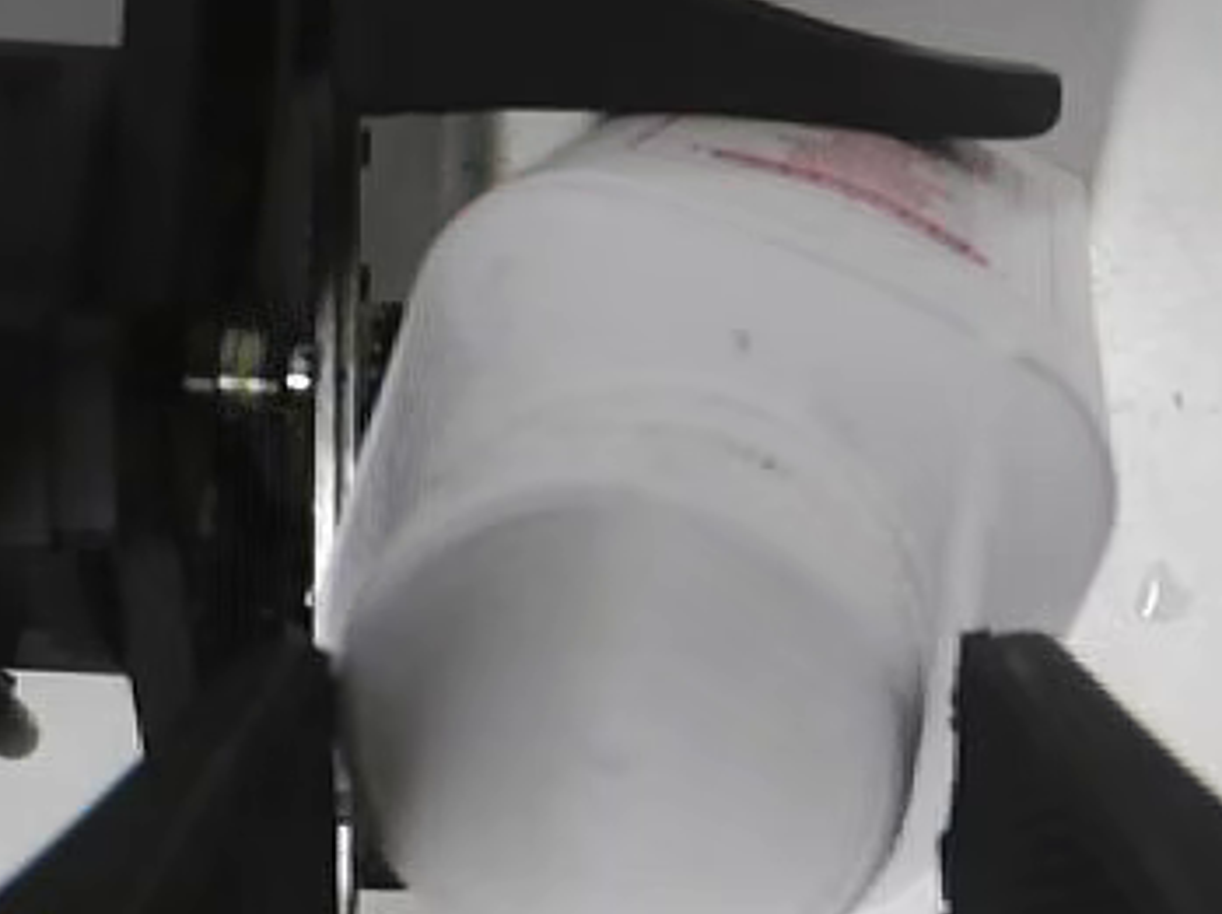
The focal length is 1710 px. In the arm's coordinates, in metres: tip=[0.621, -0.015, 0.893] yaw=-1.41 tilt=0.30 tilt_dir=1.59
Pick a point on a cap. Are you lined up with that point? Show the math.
Cap: at (625, 716)
Where the gripper would land: (649, 765)
Offset right in the image ~ 0.002 m
Offset up in the image ~ 0.011 m
Image right, in the arm's axes = (cos(yaw), sin(yaw)) = (cos(-1.41), sin(-1.41)) = (0.160, -0.987)
Image up, in the arm's axes = (-sin(yaw), cos(yaw)) = (0.987, 0.160)
Move = offset right * image right + offset up * image up = 0.002 * (0.160, -0.987) + 0.011 * (0.987, 0.160) = (0.011, 0.000) m
Target = tip + move = (0.621, -0.015) + (0.011, 0.000) = (0.632, -0.015) m
Length of the move = sqrt(0.011**2 + 0.000**2) = 0.011 m
Lined up (within 0.02 m)? 0.011 < 0.02, so yes
